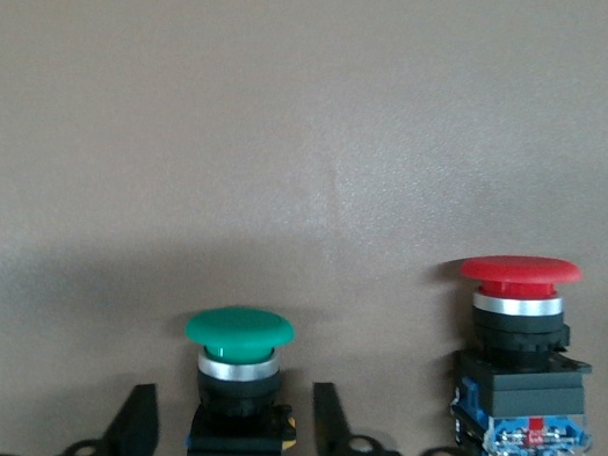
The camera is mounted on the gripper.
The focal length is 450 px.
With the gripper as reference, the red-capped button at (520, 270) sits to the right.
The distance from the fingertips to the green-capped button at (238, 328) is 30 mm.
